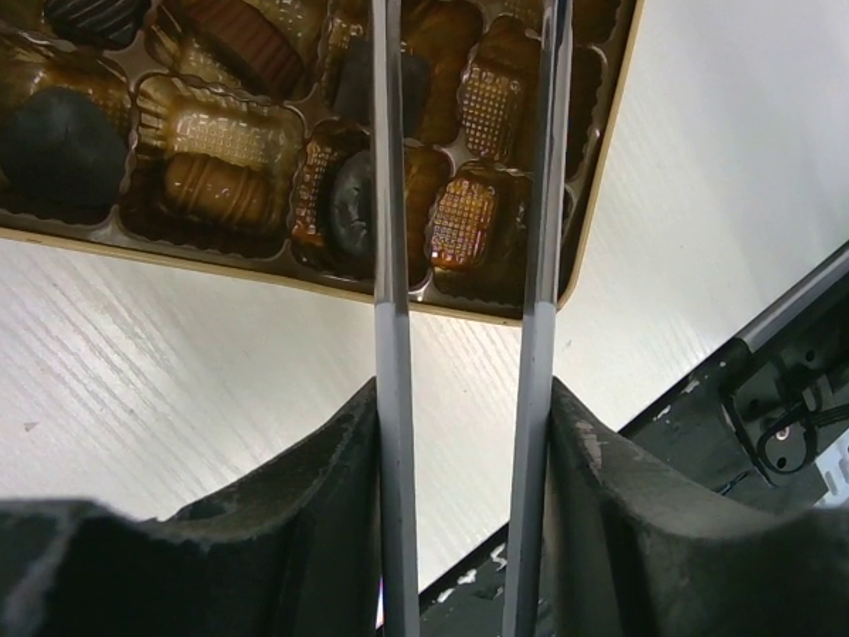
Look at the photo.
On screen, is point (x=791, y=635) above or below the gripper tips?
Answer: below
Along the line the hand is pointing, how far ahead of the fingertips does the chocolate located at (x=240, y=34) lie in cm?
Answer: 9.2
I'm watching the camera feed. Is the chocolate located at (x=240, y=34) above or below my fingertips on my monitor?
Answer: above
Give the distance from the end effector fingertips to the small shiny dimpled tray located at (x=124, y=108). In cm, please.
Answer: 12.2
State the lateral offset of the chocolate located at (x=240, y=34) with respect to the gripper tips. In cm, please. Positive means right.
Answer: -6.4
